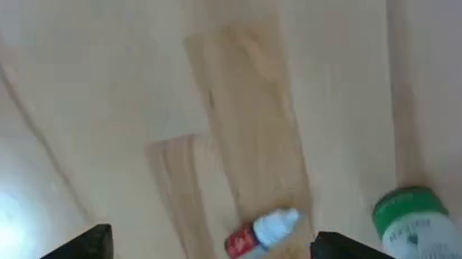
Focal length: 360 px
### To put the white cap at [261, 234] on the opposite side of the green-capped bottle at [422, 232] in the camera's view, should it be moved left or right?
Right.

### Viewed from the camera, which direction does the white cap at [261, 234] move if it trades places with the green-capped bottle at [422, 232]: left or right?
Right.

